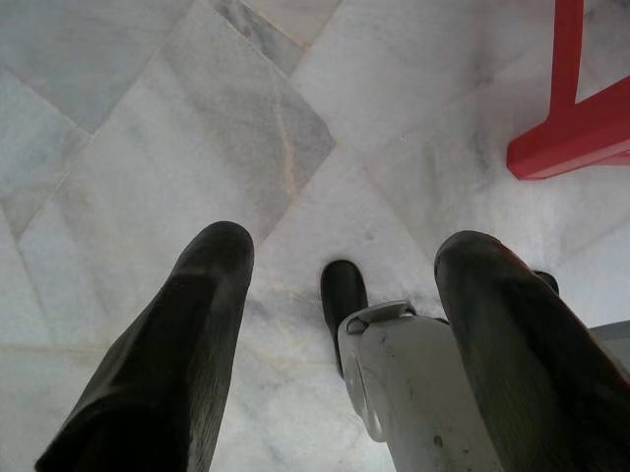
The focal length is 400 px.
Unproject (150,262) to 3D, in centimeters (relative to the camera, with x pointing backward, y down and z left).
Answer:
(-66.2, 4.3, 27.8)

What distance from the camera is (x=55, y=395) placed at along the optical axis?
672 mm

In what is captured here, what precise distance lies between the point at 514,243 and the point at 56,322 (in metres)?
0.775

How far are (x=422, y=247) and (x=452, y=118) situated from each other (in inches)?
8.48

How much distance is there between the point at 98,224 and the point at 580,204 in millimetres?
796

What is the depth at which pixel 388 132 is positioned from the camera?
64.8 cm

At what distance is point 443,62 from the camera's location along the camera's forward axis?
645 mm

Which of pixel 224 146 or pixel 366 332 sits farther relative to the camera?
pixel 224 146

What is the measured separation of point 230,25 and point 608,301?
0.770 m

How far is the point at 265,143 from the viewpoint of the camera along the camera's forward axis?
0.651m

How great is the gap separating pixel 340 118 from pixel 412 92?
126mm

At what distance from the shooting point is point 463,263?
0.092 metres

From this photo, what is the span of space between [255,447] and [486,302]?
68.4 centimetres

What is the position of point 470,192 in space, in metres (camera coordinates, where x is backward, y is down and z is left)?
(-0.649, -0.072, -0.249)

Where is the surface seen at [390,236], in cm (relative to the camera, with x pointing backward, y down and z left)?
(-65.1, 0.1, -11.9)

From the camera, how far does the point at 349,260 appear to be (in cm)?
65.2

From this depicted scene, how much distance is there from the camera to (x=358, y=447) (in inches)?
25.82

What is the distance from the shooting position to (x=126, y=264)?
2.177 ft

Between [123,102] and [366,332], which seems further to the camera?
[123,102]

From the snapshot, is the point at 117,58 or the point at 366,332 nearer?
the point at 366,332

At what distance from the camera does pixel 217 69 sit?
65.2 centimetres
